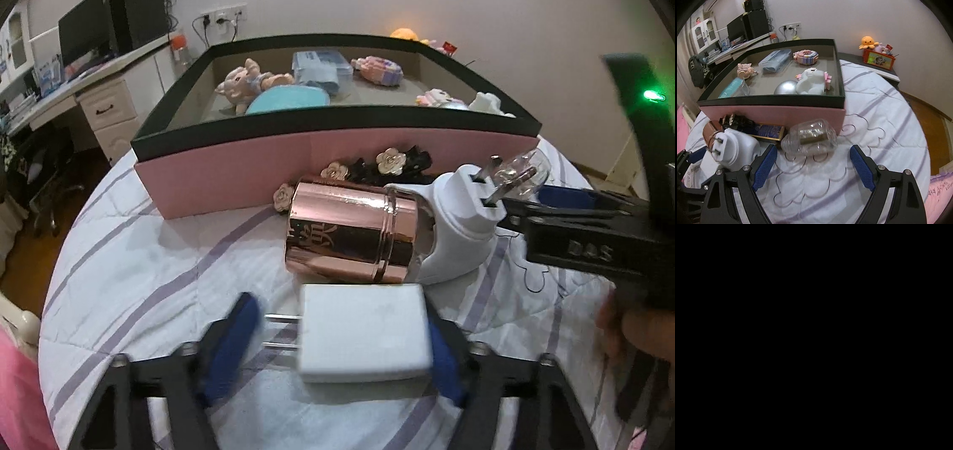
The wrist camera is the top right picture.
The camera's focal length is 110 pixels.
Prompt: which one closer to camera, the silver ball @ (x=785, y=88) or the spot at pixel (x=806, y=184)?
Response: The spot at pixel (x=806, y=184)

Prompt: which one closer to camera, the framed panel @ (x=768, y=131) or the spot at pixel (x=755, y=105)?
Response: The spot at pixel (x=755, y=105)

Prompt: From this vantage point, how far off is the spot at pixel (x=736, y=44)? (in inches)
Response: 38.7 in

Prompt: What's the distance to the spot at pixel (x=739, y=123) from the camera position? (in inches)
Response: 4.4 in

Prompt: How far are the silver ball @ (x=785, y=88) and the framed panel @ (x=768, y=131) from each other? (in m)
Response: 0.058 m

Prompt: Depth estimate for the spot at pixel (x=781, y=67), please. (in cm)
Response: 23.2 cm

